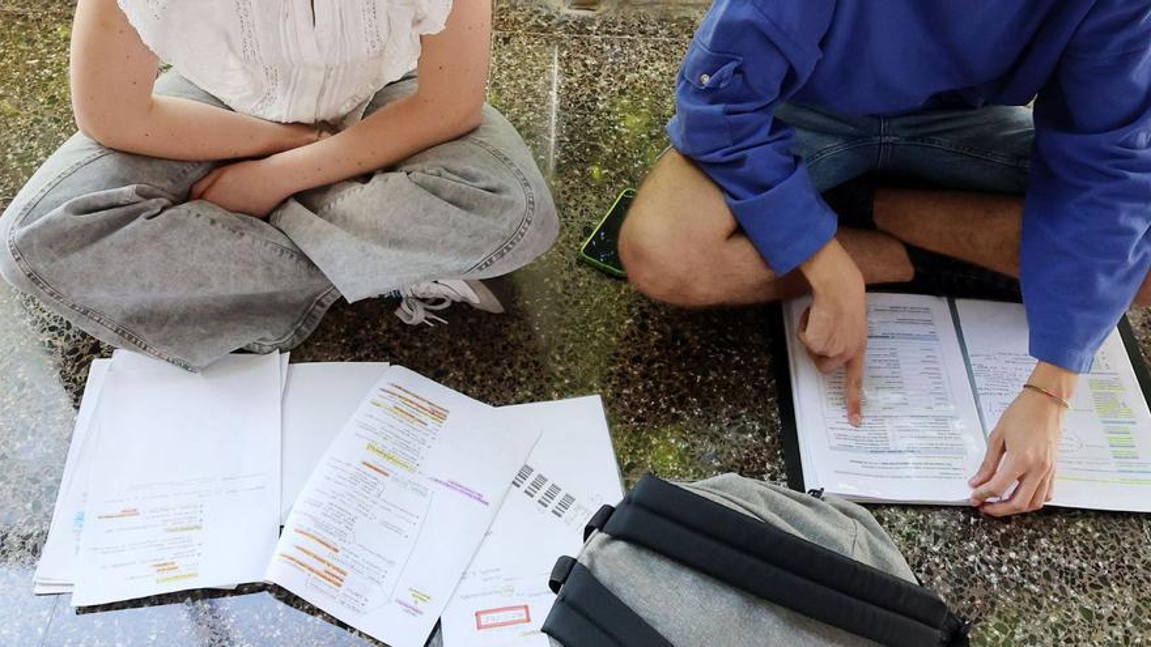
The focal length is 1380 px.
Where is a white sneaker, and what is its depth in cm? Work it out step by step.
Location: (442, 299)
Edges: (396, 309), (495, 294)
Size in pixels = sqrt((495 - 396)**2 + (309 - 294)**2) = 100 px
Real size ~ 10.7 cm
Distance from the camera = focal length * real size / size in pixels = 1380 * 10.7 / 100 = 147.7 cm
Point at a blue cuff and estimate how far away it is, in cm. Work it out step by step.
Location: (786, 221)
Edges: (739, 222), (836, 220)
Size in pixels = sqrt((836 - 739)**2 + (222 - 220)**2) = 97 px
Real size ~ 9.6 cm
Distance from the camera = focal length * real size / size in pixels = 1380 * 9.6 / 97 = 136.6 cm
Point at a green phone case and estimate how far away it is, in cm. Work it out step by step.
Location: (597, 229)
Edges: (597, 268), (623, 190)
Size in pixels = sqrt((623 - 597)**2 + (268 - 190)**2) = 82 px
Real size ~ 9.7 cm
Distance from the camera = focal length * real size / size in pixels = 1380 * 9.7 / 82 = 163.2 cm
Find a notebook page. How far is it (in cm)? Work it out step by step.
Location: (182, 480)
Edges: (127, 597), (237, 357)
Size in pixels = sqrt((237 - 127)**2 + (597 - 357)**2) = 264 px
Real size ~ 26.2 cm
Distance from the camera = focal length * real size / size in pixels = 1380 * 26.2 / 264 = 137.0 cm
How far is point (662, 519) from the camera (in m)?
1.177
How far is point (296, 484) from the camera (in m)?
1.369
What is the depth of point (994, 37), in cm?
128.8
